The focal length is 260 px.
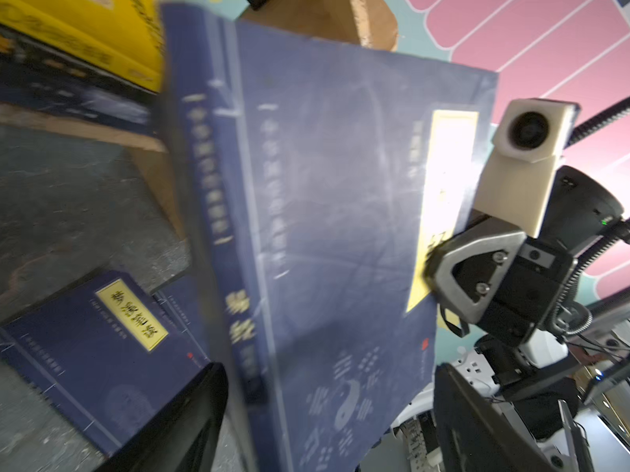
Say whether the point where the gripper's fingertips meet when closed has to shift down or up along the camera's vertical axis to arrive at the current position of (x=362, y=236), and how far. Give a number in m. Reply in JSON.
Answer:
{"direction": "up", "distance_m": 0.048}

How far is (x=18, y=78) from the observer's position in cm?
14.1

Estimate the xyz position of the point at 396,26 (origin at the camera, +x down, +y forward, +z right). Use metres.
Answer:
(-0.270, 0.351, 0.113)

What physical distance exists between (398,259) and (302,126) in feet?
0.233

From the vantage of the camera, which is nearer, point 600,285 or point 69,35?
point 69,35

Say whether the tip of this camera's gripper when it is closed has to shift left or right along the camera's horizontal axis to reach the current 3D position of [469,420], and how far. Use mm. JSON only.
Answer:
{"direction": "right", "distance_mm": 33}

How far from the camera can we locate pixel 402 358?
14.7 cm

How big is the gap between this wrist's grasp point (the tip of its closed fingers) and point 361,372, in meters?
0.038

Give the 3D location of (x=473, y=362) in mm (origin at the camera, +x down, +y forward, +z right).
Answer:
(207, 452, 278)

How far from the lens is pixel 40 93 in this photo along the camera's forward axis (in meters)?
0.152

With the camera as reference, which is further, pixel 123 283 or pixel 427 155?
pixel 123 283

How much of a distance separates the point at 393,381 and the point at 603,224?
0.206 m

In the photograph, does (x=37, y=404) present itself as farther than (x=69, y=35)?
Yes

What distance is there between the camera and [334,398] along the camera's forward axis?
0.119 metres

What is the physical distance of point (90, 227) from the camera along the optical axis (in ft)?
1.249

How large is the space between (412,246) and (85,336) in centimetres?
36.2

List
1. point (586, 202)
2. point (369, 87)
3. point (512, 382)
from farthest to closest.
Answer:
1. point (512, 382)
2. point (586, 202)
3. point (369, 87)

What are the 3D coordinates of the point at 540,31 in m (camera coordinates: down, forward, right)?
(-0.428, 0.550, 0.505)

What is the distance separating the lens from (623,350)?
1.901 feet

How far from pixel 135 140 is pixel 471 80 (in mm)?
242

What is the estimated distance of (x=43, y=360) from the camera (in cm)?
27.2

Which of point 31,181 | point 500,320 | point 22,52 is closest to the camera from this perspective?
point 22,52

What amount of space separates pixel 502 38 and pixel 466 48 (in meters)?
0.077

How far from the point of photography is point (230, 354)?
0.086m

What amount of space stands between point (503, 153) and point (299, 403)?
0.184m

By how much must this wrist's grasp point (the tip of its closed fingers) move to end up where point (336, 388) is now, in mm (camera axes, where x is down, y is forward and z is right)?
(14, 22, 6)

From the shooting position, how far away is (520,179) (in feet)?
0.544
